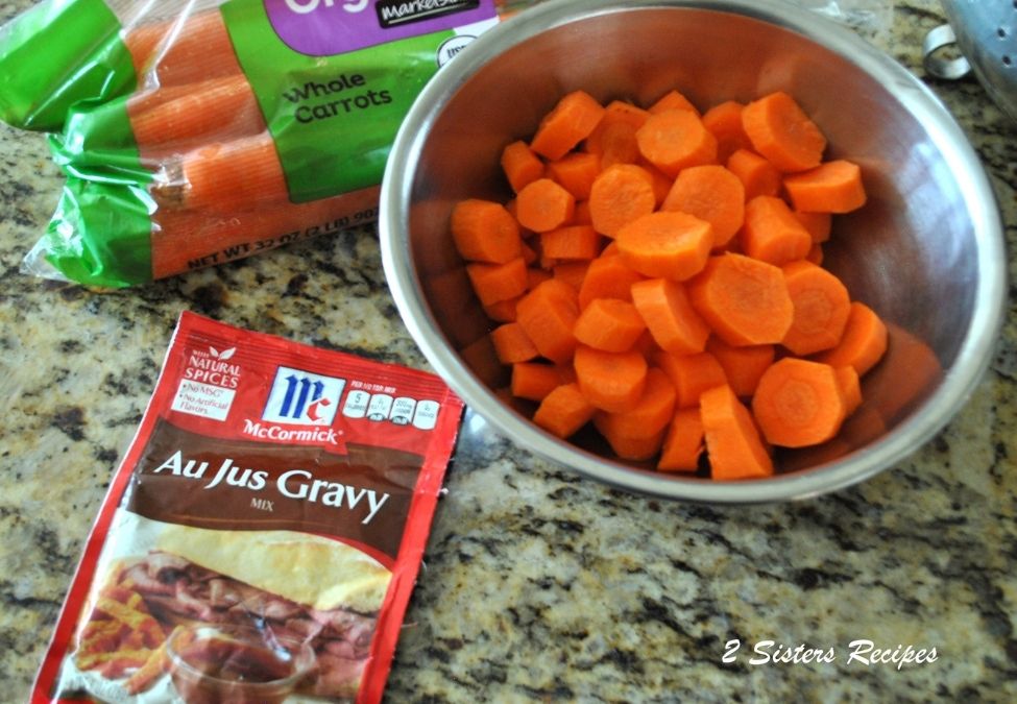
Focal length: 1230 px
A gripper closing on the mccormick logo needs an opening of about 26 millimetres.
The longest visible dimension of the nutrition facts panel on packet is 33 millimetres.
The z-distance from the camera to the nutrition facts panel on packet is 436 millimetres.
